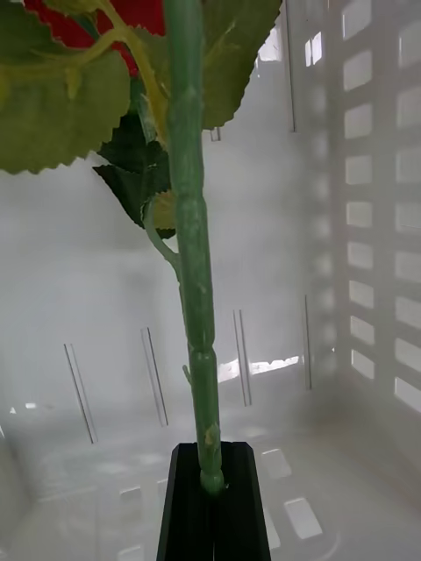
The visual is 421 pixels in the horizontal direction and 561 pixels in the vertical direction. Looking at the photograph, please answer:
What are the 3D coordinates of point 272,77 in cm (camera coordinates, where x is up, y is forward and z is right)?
(11.5, 19.2, 3.7)

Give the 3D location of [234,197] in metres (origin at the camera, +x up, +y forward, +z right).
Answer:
(0.049, 0.203, 0.017)

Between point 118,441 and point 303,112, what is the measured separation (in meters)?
0.236

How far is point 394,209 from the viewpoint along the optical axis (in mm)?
174

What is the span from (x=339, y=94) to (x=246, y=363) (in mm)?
171

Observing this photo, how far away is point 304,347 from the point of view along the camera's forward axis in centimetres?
23.6

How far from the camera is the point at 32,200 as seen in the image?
0.182 m

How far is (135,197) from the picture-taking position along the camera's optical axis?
177mm

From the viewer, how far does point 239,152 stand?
7.77 inches

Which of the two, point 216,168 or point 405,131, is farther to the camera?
point 216,168

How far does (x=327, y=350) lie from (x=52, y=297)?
18.3 centimetres

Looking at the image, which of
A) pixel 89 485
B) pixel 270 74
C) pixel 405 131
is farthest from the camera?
pixel 89 485

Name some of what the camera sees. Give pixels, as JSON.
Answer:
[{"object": "red rose stem", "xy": [196, 263]}]

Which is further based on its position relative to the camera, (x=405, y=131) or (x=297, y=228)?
(x=297, y=228)

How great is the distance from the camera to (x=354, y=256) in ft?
0.690

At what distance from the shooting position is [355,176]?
0.196m

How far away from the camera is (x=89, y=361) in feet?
0.691

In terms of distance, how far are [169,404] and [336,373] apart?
0.393ft
